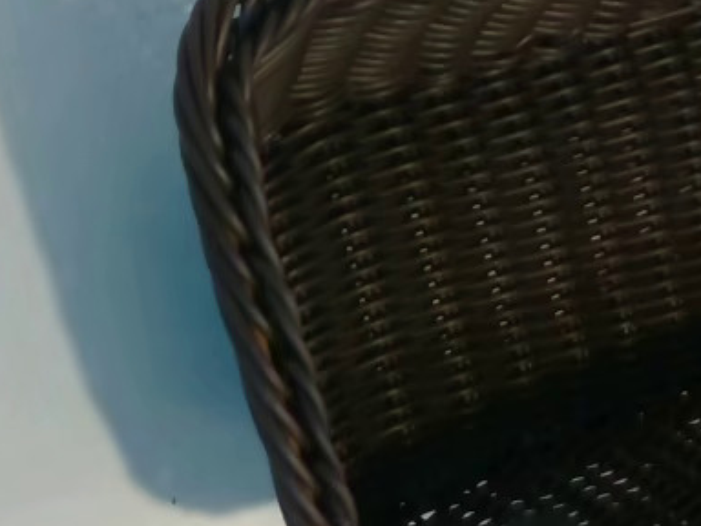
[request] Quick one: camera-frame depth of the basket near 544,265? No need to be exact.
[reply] 0.36 meters
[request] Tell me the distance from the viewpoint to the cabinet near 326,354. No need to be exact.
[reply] I'd need a view that shows the cabinet, and this one doesn't.
